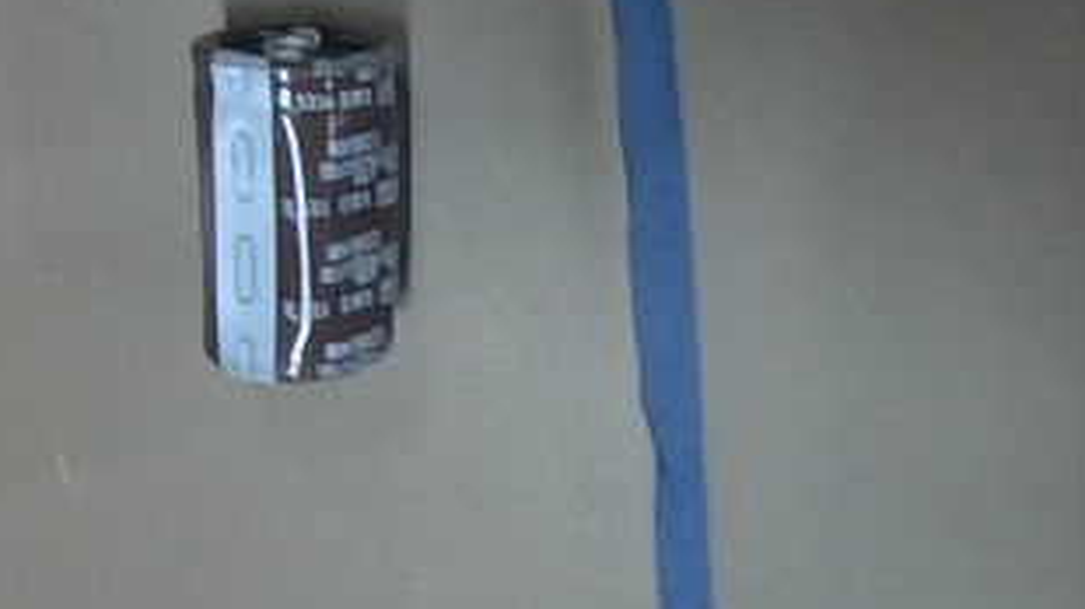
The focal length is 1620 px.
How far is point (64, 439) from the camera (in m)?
0.29
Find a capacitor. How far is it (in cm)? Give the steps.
Position in the image: (299, 106)
Opposite edges: (301, 26), (301, 379)
Size in pixels = 379 − 26 = 353 px
True size ≈ 5.5 cm
Depth = focal length × true size / size in pixels = 1620 × 5.5 / 353 = 25.2 cm
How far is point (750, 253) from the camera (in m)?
0.28
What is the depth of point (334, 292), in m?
0.25
